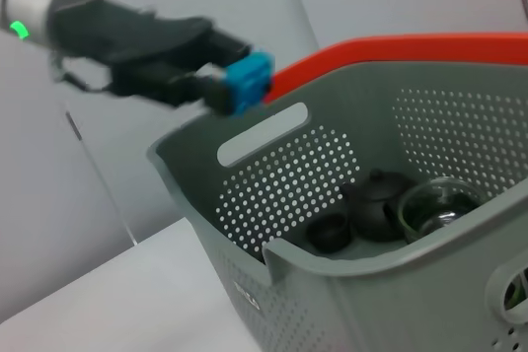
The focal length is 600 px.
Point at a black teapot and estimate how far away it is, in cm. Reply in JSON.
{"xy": [373, 199], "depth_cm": 58.9}
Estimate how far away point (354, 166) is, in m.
0.645
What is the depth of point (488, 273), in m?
0.276
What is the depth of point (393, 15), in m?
0.669
